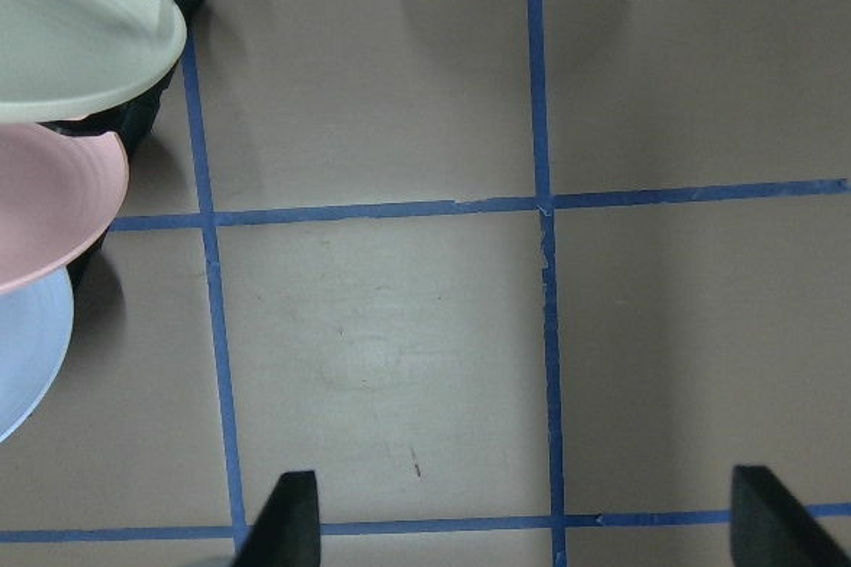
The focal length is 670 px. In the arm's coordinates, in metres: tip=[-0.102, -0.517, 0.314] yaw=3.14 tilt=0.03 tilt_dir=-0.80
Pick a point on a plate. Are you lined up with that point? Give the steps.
Plate: at (63, 184)
Spot straight below the gripper: (498, 281)
Offset right in the image: about -0.282 m
Offset up in the image: about 0.076 m
Image right, in the arm's axes = (cos(yaw), sin(yaw)) = (cos(3.14), sin(3.14)) = (-1.000, 0.002)
Image up, in the arm's axes = (-sin(yaw), cos(yaw)) = (-0.002, -1.000)
Move = offset right * image right + offset up * image up = -0.282 * (-1.000, 0.002) + 0.076 * (-0.002, -1.000) = (0.282, -0.077) m
Target = tip + move = (-0.102, -0.517) + (0.282, -0.077) = (0.180, -0.594) m
Length of the move = sqrt(0.282^2 + (-0.077)^2) = 0.292 m
Lined up (within 0.02 m)? 0.292 >= 0.02, so no
